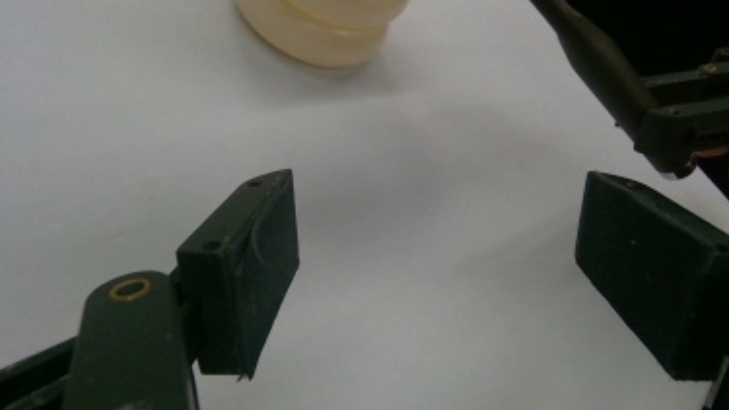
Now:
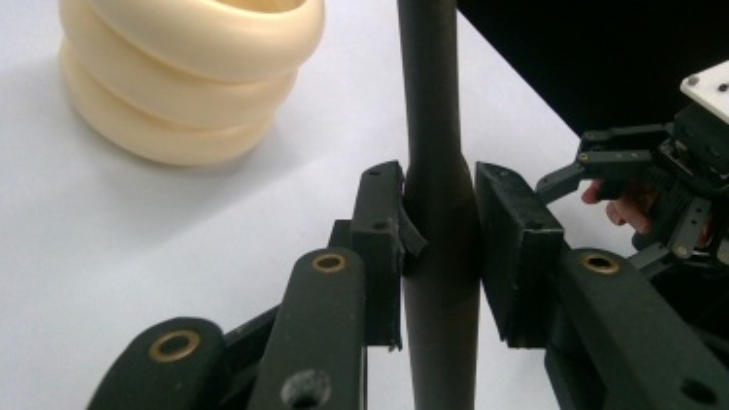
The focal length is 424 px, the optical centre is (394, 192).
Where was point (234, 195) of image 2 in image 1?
[339, 96]
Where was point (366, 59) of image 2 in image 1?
[471, 34]
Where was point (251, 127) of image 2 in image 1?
[363, 37]
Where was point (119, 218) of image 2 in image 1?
[250, 83]
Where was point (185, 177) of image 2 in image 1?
[303, 73]
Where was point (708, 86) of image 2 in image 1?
out of view
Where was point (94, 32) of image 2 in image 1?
out of view
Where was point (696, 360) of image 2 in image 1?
on the gripper
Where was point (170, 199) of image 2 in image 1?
[289, 83]
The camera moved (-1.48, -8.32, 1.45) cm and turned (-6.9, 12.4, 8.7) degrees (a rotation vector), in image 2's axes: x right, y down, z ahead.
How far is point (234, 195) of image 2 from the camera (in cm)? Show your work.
Same point in image 1: (339, 96)
Lens distortion: small
With the camera's turn undone = (339, 96) rotated by (6.9, -12.4, -8.7) degrees = (218, 51)
Disparity in y = 51 - 195 = -144 px
Pixels from centre = 51 - 192 = -141 px
Depth = (focal length × move down - pixels from centre × move ahead) / disparity = (424 × (-8.32) - (-141) × 1.45) / (-144) = (-3527.68 - (-204.45)) / (-144) = -3323.23 / (-144) = 23.1 cm
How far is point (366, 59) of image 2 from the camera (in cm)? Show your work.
Same point in image 1: (471, 34)
Lens distortion: small
With the camera's turn undone = (471, 34) rotated by (6.9, -12.4, -8.7) degrees = (350, -29)
Disparity in y = -29 - 59 = -88 px
Pixels from centre = -29 - 192 = -221 px
Depth = (focal length × move down - pixels from centre × move ahead) / disparity = (424 × (-8.32) - (-221) × 1.45) / (-88) = (-3527.68 - (-320.45)) / (-88) = -3207.23 / (-88) = 36.4 cm
